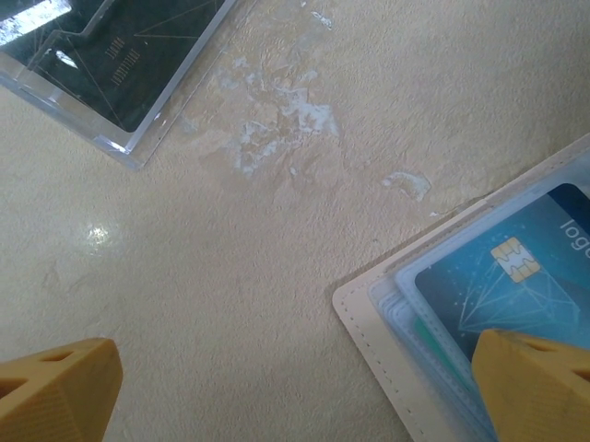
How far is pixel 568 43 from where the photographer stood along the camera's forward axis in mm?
120

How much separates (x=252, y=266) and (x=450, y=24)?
0.377ft

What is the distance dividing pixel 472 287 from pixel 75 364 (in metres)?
0.101

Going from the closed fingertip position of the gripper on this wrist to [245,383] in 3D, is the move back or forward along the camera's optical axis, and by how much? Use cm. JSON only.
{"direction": "forward", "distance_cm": 2.5}

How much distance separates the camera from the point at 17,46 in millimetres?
117

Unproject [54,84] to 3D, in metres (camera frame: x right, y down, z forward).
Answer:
(-0.082, -0.047, 0.123)

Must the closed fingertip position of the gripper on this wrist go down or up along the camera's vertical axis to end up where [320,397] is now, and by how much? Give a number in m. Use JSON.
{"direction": "down", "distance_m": 0.022}

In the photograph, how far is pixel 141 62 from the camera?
5.33 inches

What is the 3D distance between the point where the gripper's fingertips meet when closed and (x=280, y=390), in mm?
31

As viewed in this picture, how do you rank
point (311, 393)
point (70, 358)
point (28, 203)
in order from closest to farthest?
point (70, 358) → point (311, 393) → point (28, 203)

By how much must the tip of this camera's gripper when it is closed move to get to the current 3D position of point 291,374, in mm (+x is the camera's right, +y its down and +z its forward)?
(-1, 16, 22)

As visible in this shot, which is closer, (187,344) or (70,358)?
(70,358)

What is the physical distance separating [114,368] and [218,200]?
0.218 feet

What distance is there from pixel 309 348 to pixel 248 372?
22 mm

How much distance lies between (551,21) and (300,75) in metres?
0.089

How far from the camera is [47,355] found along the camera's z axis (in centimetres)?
8.1

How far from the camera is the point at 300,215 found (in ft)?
0.419

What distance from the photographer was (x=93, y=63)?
0.127 m

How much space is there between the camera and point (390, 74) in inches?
5.22

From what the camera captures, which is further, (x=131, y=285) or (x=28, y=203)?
(x=28, y=203)

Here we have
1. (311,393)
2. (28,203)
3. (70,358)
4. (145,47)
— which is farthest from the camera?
(28,203)

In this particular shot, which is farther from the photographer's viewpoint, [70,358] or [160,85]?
[160,85]

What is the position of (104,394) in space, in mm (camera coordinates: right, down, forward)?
(-46, 43, 88)

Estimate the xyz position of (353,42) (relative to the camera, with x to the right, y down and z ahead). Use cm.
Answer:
(2.4, -6.9, 13.9)

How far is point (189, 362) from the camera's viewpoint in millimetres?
125

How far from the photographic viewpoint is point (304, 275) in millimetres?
122

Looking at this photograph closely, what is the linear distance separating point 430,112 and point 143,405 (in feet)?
0.472
